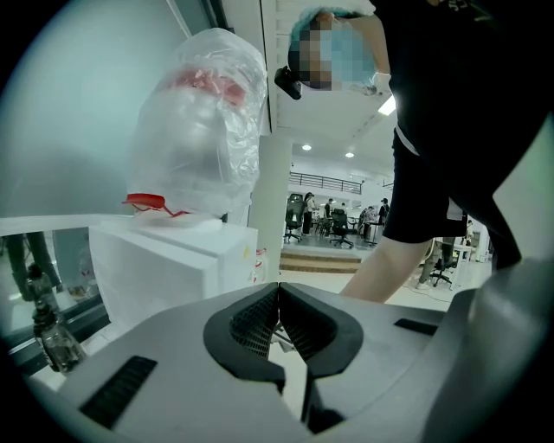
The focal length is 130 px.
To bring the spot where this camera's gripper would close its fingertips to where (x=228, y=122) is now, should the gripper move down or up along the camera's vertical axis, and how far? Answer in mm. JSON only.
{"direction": "up", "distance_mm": 208}

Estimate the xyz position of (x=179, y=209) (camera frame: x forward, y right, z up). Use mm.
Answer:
(207, -179, 19)

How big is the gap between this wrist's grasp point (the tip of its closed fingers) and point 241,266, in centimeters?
13.0

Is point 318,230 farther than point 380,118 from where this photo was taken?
Yes

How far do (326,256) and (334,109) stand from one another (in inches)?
121.12

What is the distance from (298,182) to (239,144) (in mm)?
4225

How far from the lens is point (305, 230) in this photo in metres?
4.127

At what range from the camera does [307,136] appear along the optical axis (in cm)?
313.5

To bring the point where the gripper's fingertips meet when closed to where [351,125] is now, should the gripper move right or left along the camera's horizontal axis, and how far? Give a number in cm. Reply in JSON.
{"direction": "right", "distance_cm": 164.4}

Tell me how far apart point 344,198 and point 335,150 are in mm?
1606

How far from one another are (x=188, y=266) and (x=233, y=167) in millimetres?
161

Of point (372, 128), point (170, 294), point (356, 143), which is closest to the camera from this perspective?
point (170, 294)

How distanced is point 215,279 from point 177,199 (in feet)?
0.513

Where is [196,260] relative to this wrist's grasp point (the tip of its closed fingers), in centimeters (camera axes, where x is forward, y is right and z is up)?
(0.8, -9.0, 1.2)

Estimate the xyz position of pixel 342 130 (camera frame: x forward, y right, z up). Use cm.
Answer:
(258.4, 155.7, 216.3)

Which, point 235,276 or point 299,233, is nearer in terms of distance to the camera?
point 235,276

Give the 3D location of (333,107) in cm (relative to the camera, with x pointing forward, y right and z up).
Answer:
(197.0, 110.0, 220.4)

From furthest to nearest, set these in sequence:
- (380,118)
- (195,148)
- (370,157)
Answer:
1. (370,157)
2. (380,118)
3. (195,148)

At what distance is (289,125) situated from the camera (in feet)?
9.122

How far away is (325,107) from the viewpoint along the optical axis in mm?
2021

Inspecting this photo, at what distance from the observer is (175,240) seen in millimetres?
138

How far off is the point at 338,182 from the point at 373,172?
1.580 metres

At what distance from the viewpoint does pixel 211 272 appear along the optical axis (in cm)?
11.7

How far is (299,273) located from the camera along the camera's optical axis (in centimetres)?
225.9

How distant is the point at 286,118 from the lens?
8.333 ft

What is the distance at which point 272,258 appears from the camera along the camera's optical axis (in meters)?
1.640

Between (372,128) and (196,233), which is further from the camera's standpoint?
(372,128)
